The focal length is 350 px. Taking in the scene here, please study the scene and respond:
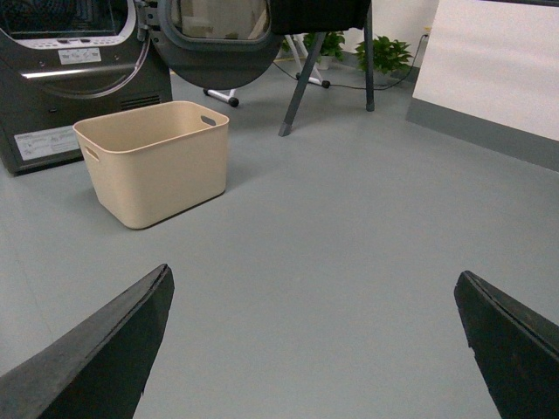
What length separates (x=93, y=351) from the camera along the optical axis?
6.6cm

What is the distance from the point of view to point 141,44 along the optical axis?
4.162 ft

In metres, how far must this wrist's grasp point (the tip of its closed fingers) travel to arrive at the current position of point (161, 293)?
0.04

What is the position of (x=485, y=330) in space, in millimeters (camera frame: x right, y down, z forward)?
(52, 29, 87)

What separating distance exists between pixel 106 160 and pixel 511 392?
3.118 ft

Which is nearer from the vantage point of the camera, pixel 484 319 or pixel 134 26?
pixel 484 319

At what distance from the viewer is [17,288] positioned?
786 mm

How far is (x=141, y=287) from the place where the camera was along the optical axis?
0.09 metres

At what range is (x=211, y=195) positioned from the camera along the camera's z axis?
1132mm

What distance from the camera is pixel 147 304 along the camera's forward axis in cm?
8.2

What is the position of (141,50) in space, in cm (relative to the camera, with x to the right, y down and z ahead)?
(-50.7, -60.8, 127.8)

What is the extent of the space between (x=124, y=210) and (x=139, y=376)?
0.96 m

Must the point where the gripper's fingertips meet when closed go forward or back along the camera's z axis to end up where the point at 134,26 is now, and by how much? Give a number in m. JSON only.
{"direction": "forward", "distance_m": 1.136}

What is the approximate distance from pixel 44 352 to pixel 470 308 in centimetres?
9.9

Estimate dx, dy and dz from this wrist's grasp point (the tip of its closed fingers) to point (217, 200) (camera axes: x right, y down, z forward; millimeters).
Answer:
(-211, -66, 1046)

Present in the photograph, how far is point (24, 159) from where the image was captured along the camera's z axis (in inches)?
46.65

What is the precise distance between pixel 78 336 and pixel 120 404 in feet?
0.06

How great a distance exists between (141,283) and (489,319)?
0.09 metres

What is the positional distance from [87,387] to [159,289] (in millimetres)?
29

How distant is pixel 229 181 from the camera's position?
127.1cm

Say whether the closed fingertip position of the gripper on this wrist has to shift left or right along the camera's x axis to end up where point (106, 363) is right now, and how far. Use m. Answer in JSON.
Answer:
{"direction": "left", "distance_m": 0.045}

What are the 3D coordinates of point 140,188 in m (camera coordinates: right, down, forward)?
(-0.374, -0.069, 0.937)

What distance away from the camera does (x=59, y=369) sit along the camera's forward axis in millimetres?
61

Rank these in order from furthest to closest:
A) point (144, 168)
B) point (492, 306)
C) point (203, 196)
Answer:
1. point (203, 196)
2. point (144, 168)
3. point (492, 306)

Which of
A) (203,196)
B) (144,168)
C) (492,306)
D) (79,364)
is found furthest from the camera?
(203,196)

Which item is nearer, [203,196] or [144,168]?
[144,168]

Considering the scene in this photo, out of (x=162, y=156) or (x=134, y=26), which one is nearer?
(x=162, y=156)
